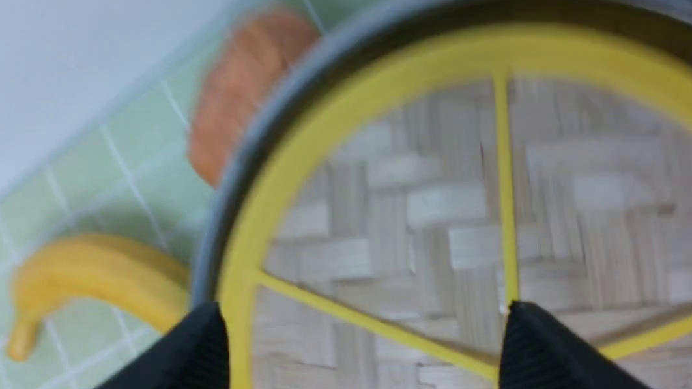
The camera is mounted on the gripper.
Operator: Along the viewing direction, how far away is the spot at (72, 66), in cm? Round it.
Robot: That's 29 cm.
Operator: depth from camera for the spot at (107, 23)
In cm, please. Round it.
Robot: Roughly 28 cm.
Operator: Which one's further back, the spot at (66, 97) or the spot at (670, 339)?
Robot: The spot at (66, 97) is further away.
